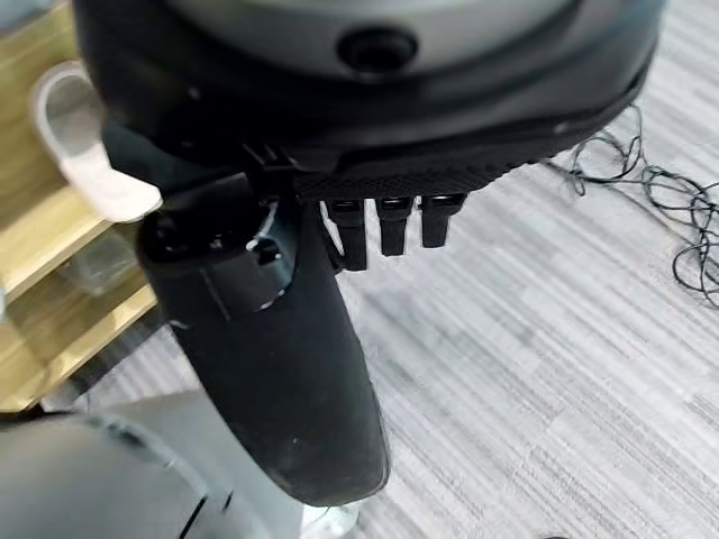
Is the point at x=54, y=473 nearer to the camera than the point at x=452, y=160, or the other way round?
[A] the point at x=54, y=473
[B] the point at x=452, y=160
B
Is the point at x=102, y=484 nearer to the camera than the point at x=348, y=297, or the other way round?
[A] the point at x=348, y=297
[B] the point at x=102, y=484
B
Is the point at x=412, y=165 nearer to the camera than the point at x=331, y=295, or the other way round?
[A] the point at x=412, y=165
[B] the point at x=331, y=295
A
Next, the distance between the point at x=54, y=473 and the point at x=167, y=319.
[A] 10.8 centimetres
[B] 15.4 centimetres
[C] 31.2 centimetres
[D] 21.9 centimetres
B
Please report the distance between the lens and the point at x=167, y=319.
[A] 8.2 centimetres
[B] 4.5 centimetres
A
